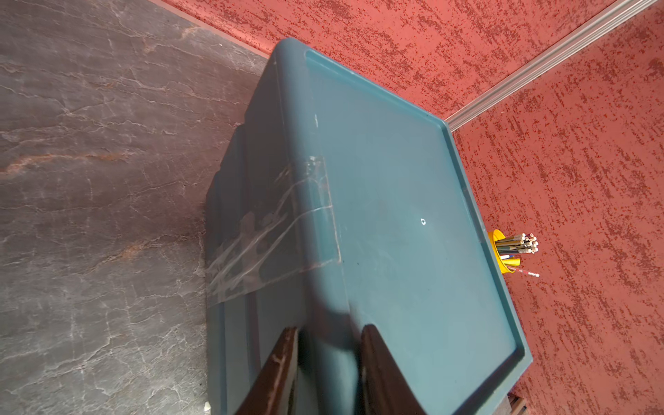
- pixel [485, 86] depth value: 67cm
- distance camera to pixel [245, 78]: 40cm
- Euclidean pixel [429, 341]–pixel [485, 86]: 78cm
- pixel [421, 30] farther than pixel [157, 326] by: 26cm
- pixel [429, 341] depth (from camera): 13cm
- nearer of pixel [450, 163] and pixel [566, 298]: pixel [450, 163]
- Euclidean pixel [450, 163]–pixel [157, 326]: 32cm
